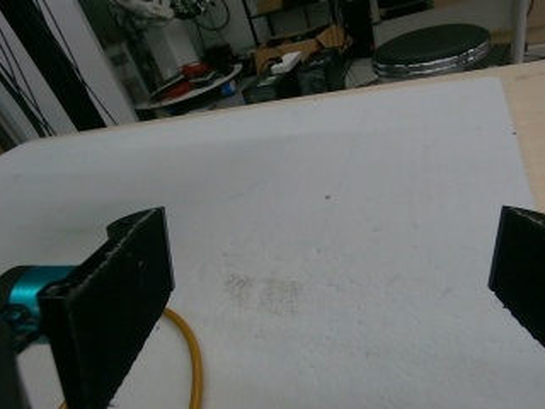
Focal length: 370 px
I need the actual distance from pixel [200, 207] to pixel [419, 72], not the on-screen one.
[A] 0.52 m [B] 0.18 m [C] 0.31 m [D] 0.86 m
[D] 0.86 m
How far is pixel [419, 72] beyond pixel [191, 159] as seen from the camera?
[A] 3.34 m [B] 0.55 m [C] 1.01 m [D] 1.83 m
[B] 0.55 m
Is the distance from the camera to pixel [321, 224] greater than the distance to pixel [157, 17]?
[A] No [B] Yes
[A] No
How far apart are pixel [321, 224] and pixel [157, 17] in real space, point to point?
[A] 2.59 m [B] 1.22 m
[A] 2.59 m
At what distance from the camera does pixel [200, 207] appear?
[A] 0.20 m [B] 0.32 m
[B] 0.32 m
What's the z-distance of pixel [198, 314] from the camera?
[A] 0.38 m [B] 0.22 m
[B] 0.22 m
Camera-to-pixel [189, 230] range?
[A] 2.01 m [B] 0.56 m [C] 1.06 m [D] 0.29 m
[D] 0.29 m
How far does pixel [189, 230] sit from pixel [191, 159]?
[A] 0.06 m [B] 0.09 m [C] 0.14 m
[C] 0.14 m
